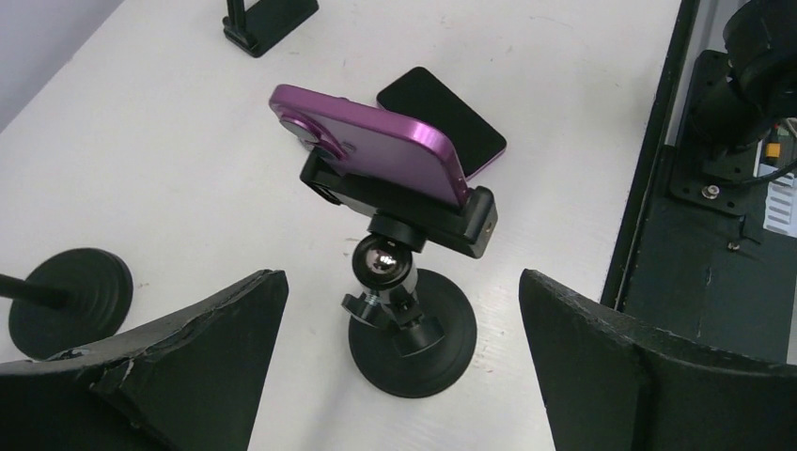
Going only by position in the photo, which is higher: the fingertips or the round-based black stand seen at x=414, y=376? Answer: the fingertips
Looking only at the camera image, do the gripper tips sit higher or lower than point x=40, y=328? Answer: higher
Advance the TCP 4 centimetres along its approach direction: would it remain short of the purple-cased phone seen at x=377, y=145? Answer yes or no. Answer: no
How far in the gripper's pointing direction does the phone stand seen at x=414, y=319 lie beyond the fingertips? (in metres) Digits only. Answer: 0.025
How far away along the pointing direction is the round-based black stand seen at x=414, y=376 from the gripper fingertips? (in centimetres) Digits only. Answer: 4.3
